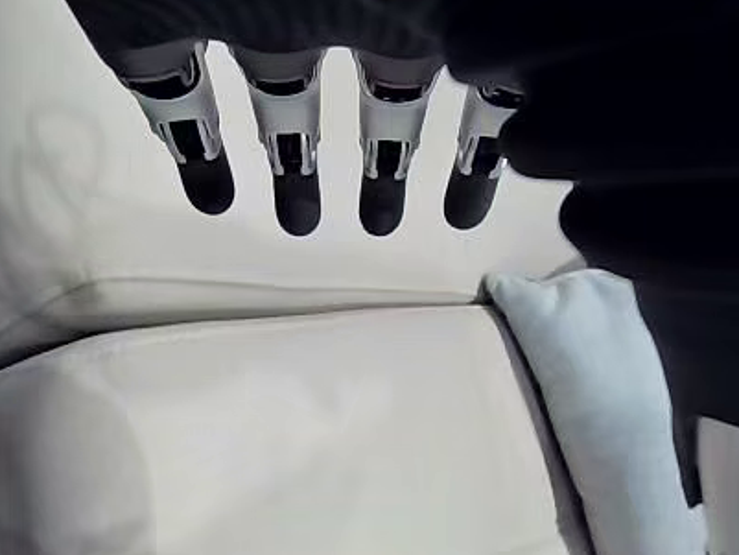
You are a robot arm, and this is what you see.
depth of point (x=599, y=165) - 2.2 inches
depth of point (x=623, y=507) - 19.4 inches
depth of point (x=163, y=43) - 3.6 inches
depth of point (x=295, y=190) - 6.6 inches
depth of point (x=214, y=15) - 3.2 inches
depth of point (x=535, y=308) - 19.8 inches
